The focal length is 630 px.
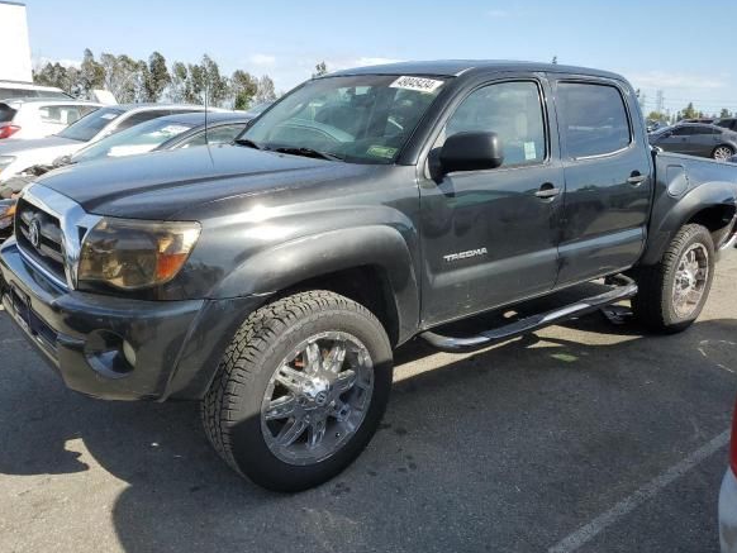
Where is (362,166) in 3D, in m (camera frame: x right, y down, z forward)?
(-0.03, -0.51, 2.90)

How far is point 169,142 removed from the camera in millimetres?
6068

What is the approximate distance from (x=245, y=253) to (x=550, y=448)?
1859 millimetres

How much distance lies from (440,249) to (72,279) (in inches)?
63.2

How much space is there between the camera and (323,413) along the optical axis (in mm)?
2822

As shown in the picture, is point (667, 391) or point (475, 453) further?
point (667, 391)

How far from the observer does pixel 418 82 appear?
3302 mm

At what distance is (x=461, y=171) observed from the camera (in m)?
3.06

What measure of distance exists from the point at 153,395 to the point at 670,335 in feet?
12.9

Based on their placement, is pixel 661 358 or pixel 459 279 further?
pixel 661 358

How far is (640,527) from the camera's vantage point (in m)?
2.58

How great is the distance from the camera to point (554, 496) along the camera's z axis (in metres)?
2.77

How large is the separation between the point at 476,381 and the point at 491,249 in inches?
41.7

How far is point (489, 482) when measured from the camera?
287cm

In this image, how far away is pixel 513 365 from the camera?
4.19 m

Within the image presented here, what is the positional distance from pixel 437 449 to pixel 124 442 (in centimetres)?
156

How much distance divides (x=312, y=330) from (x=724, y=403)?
2.65 m

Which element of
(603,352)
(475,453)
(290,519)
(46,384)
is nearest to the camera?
(290,519)

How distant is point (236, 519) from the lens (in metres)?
2.58

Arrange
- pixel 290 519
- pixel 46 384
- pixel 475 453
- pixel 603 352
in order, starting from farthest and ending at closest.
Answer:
pixel 603 352, pixel 46 384, pixel 475 453, pixel 290 519

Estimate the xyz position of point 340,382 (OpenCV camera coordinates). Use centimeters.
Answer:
(-13, 48, 284)

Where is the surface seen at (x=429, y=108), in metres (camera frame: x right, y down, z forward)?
(0.31, -0.84, 3.11)

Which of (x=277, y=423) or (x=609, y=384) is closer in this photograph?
(x=277, y=423)
